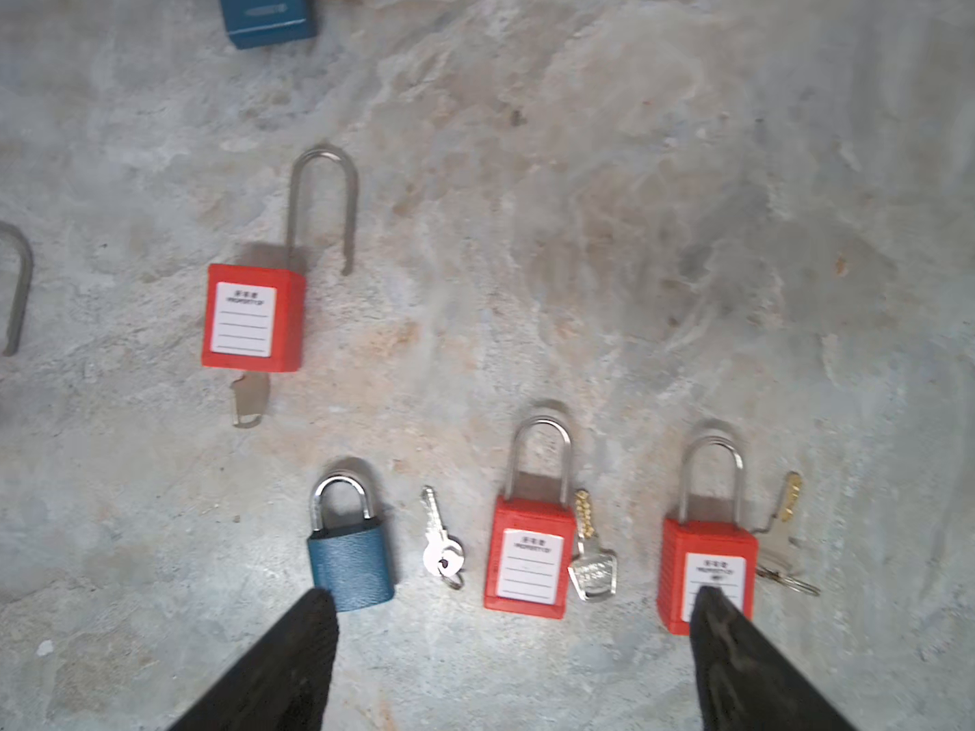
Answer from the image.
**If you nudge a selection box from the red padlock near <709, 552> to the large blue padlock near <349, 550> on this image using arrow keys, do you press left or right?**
Left.

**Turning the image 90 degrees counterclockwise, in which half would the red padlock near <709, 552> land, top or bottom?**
Top.

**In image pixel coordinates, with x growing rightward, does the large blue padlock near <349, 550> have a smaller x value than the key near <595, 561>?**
Yes.

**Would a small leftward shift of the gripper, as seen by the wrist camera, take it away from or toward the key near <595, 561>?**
Away from.

